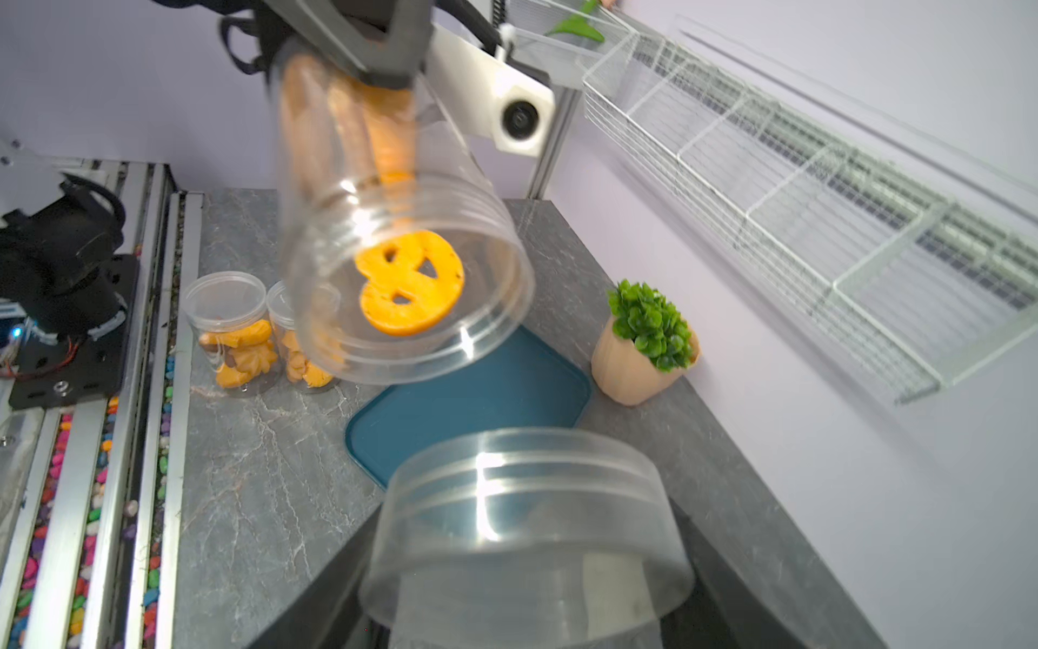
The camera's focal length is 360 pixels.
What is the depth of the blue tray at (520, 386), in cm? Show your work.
Actual span ≈ 34.0 cm
Opposite edges: (345, 442), (576, 366)
Span in the image = √((576 − 345)² + (442 − 366)²) = 243 px
Distance = focal length × actual span ÷ span in the image = 360 × 34.0 ÷ 243 = 50.4 cm
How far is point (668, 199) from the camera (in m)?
0.66
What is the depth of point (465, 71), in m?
0.19
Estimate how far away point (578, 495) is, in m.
0.07
